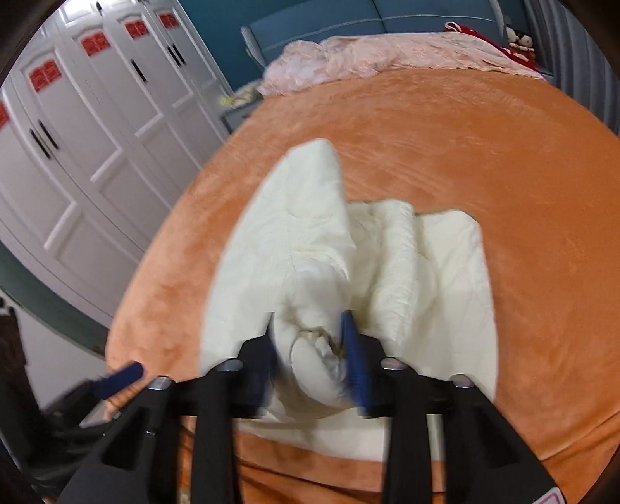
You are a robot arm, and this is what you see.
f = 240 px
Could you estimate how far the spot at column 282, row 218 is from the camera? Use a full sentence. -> The distance from the camera to the spot at column 282, row 218 is 19.5 cm.
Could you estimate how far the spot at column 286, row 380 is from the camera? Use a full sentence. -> The distance from the camera to the spot at column 286, row 380 is 9.7 cm.
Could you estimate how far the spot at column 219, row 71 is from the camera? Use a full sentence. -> The distance from the camera to the spot at column 219, row 71 is 153.2 cm.
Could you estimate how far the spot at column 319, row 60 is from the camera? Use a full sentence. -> The distance from the camera to the spot at column 319, row 60 is 101.8 cm.
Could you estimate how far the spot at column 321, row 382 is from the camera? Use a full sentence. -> The distance from the camera to the spot at column 321, row 382 is 9.3 cm.
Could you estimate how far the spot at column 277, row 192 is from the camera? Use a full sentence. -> The distance from the camera to the spot at column 277, row 192 is 21.6 cm.
